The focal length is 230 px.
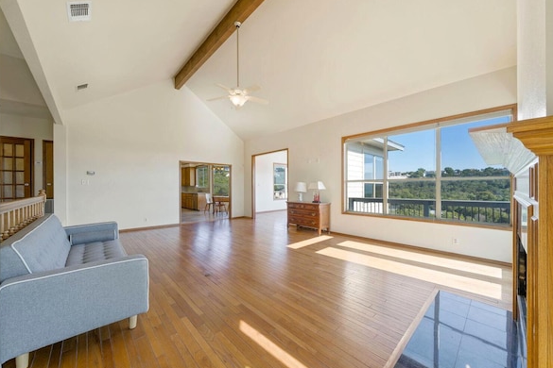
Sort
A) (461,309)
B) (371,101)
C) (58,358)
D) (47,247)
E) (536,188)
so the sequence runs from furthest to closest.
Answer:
(371,101) → (461,309) → (47,247) → (58,358) → (536,188)

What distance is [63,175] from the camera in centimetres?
479

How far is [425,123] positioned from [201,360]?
4666mm

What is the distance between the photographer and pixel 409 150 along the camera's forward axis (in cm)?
449

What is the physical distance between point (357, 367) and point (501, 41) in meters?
4.13

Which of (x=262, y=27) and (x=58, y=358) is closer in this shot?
(x=58, y=358)

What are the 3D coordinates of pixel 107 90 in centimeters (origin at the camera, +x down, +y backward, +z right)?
(-205, -480, -371)

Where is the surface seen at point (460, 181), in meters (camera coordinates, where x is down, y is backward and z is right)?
(-0.04, -3.92, 3.04)

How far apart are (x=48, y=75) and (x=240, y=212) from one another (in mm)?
5972

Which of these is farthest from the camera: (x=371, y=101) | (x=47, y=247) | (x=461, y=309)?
(x=371, y=101)

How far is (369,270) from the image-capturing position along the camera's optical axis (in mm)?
3221

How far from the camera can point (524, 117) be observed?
1.28 meters

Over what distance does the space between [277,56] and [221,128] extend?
3.74 metres

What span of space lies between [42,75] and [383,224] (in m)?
6.08

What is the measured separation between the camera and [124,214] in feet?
18.4

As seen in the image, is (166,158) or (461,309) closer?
(461,309)

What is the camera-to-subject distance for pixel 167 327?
1916 mm

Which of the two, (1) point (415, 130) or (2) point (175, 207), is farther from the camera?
(2) point (175, 207)

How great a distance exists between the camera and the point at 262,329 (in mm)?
1913

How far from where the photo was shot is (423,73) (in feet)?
12.3

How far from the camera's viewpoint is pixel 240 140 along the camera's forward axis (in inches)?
321

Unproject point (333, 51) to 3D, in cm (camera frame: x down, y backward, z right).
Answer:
(-221, -384, 93)

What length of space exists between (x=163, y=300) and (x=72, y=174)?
178 inches
